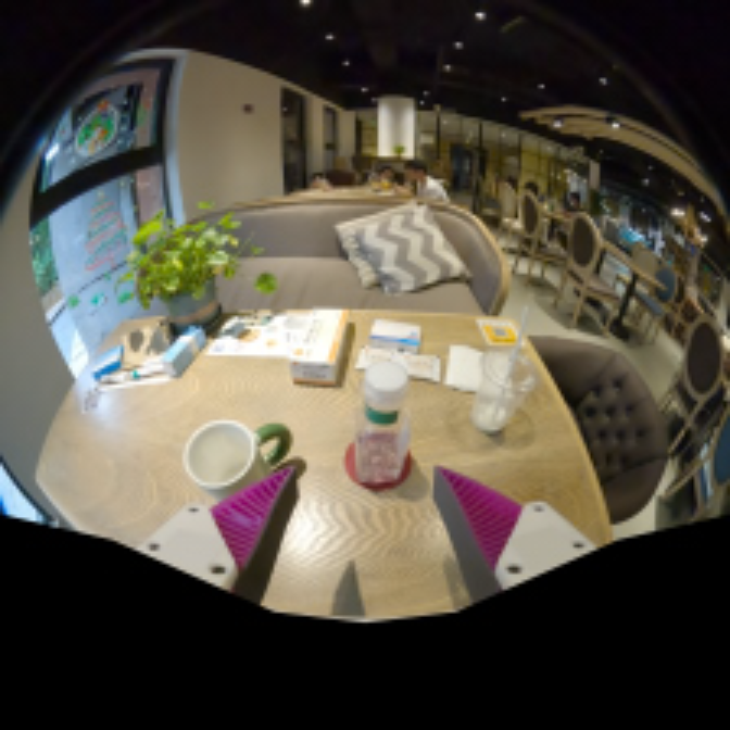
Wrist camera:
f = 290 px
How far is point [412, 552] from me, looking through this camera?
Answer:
0.27 meters.
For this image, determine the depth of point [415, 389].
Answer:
0.46 meters.
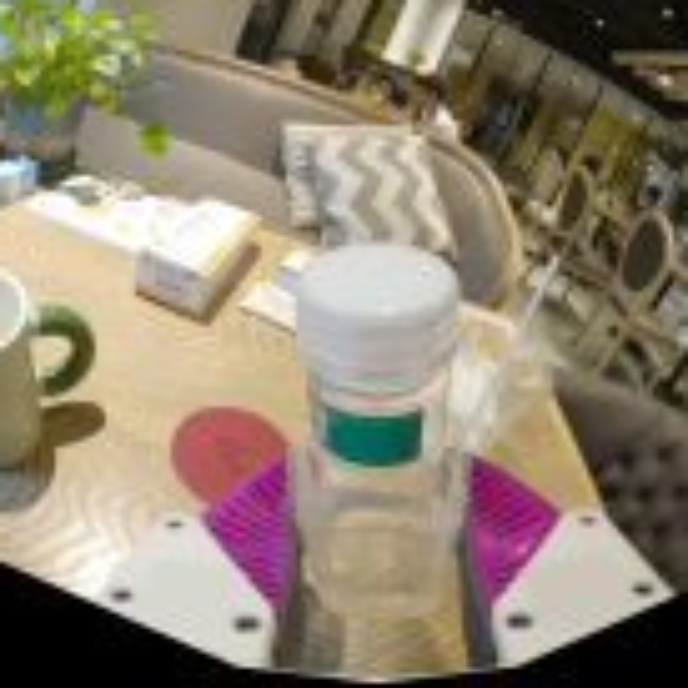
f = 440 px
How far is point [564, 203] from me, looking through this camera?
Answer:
2.57 meters.
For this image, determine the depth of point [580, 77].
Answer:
4.58 meters.
